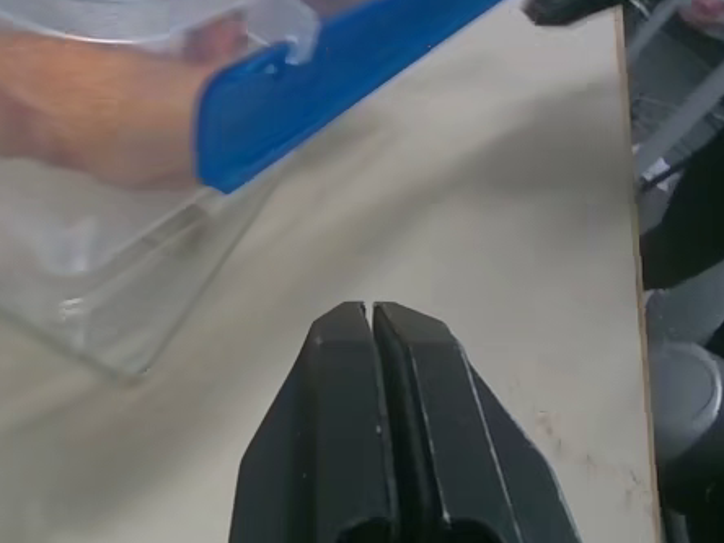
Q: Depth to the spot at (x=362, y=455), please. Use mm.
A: 63 mm
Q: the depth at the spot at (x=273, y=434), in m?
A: 0.069 m
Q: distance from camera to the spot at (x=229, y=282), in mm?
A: 173 mm
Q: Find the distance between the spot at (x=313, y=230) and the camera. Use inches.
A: 7.7 in
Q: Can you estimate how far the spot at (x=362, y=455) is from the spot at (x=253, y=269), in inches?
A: 4.8 in
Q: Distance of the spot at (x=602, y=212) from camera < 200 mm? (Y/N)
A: N
